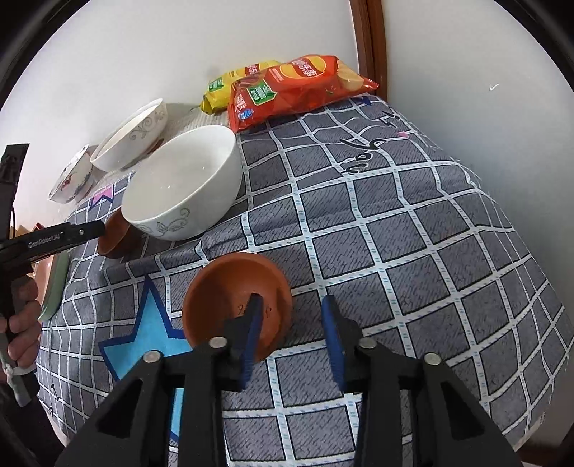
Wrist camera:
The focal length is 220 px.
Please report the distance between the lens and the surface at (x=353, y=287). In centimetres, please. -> 14.1 centimetres.
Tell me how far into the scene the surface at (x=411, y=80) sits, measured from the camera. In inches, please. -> 11.7 inches.
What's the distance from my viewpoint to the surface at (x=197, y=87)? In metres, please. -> 0.373 metres.
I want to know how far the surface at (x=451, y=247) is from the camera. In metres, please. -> 0.132 metres.
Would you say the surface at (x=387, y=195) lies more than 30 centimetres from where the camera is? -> No.
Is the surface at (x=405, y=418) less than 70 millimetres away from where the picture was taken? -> No.
